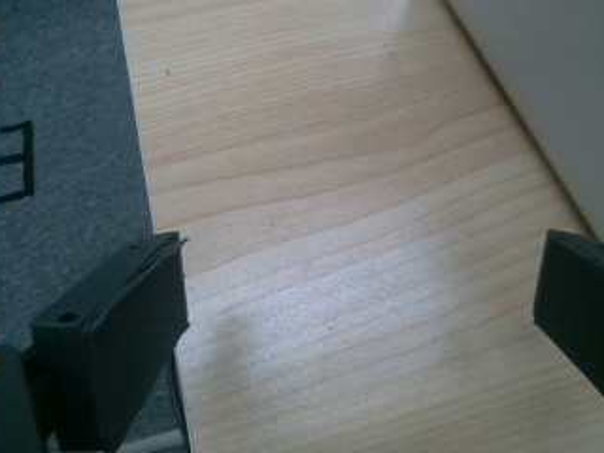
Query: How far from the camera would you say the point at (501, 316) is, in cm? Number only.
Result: 12.6
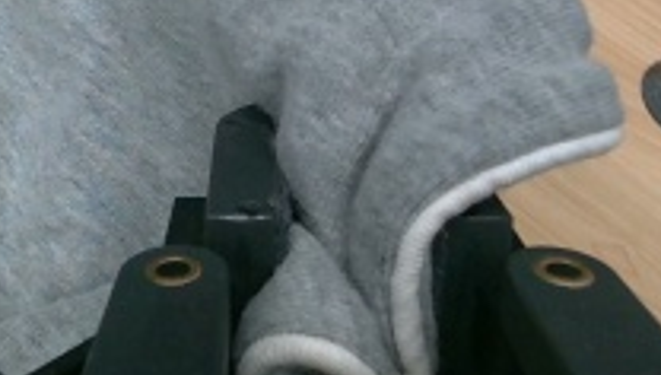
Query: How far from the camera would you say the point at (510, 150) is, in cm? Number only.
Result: 7.8
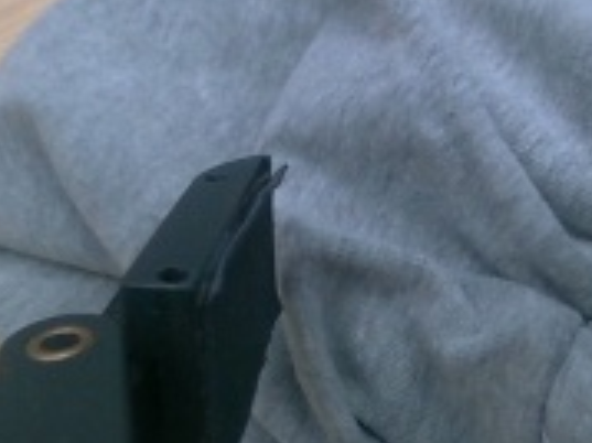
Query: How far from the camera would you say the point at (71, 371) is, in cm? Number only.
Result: 6.5
